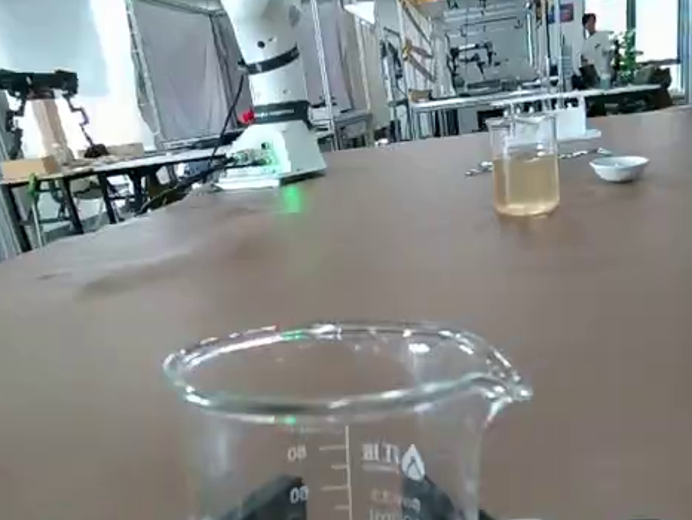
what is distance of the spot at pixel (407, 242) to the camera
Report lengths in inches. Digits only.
22.2
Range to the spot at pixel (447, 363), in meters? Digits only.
0.162
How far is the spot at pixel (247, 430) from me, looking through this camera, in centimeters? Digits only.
11.8
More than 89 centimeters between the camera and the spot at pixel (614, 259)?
nope
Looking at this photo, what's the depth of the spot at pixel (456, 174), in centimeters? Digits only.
96.6
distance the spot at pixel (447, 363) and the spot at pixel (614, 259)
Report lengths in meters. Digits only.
0.311
